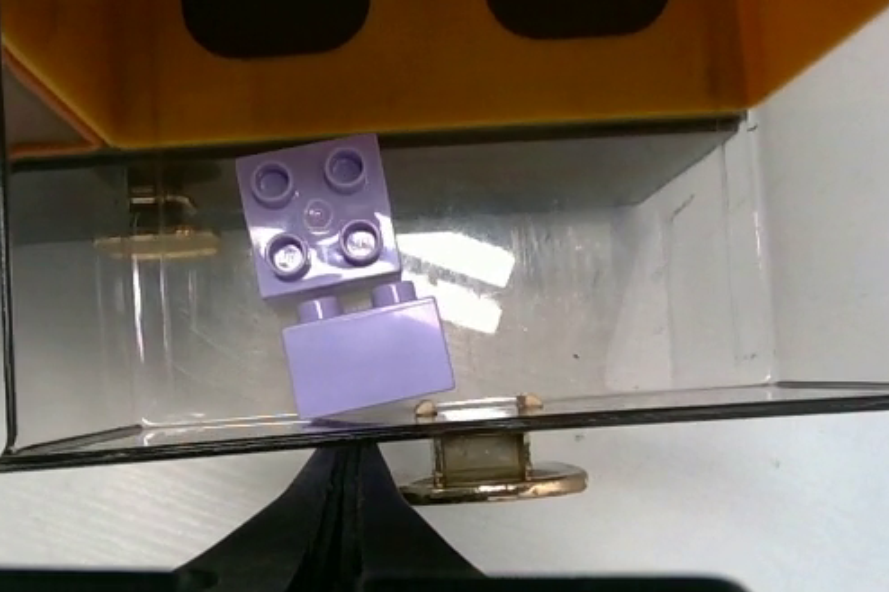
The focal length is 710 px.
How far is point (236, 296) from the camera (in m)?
0.26
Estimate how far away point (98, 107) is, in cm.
16.1
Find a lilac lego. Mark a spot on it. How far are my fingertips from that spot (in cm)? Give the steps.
Where the fingertips would meet: pixel (350, 452), depth ≈ 14.9 cm
Lilac lego: pixel (317, 209), depth ≈ 15.0 cm
Ahead = object depth − fingertip depth = 15.0 − 14.9 = 0.1 cm
Right of the fingertips ≈ -0.7 cm
Down from the fingertips ≈ -5.2 cm
Total distance = √(ahead² + right² + down²) = √(0.1² + (-0.7)² + (-5.2)²) = 5.2 cm
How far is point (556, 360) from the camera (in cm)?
25.7
